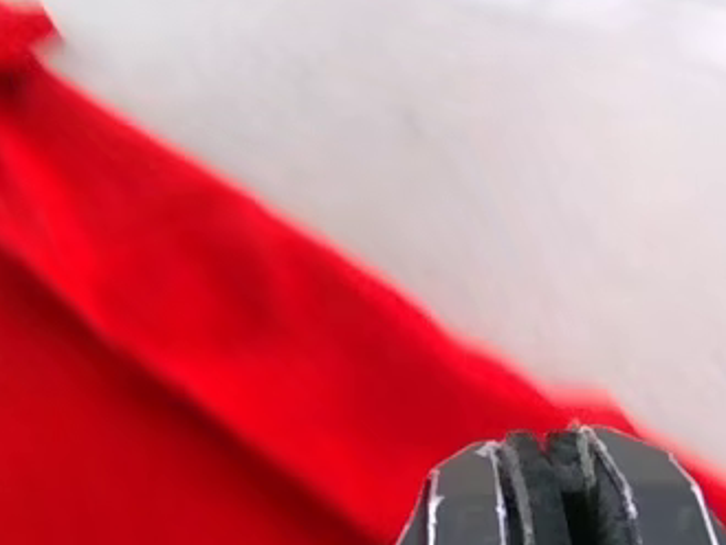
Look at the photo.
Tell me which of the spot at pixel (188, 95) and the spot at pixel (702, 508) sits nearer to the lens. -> the spot at pixel (702, 508)
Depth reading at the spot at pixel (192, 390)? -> roughly 18.9 cm
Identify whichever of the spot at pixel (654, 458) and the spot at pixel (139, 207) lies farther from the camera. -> the spot at pixel (139, 207)
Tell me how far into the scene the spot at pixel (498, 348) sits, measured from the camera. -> roughly 19.1 cm
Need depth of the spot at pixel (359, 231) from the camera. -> roughly 21.8 cm
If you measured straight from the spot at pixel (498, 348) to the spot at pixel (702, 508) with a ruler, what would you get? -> roughly 12.3 cm
